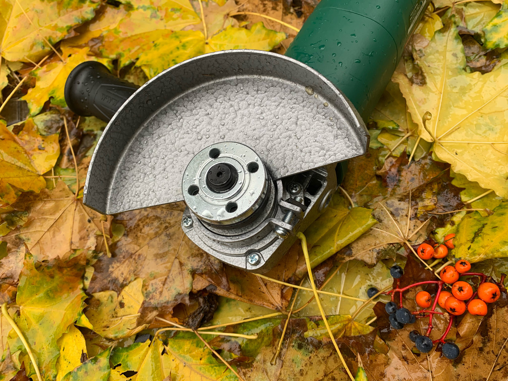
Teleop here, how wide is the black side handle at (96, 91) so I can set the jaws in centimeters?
3.9 cm.
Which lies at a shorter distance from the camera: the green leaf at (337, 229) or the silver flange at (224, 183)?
The silver flange.
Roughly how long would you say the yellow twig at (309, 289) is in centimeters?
6.2 cm.
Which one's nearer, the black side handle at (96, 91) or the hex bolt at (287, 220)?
The hex bolt.
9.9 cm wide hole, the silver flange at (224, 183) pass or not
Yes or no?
Yes.
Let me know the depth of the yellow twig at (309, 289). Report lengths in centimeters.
27.7 cm.
